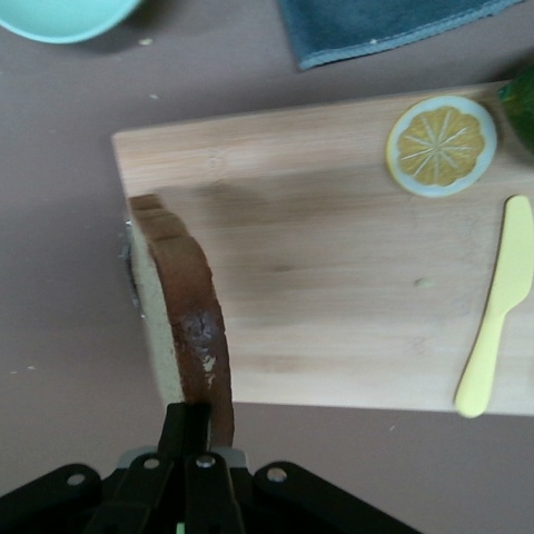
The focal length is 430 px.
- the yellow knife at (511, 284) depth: 11.0 in
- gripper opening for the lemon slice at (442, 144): 2.3 in
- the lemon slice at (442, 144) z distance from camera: 9.8 in
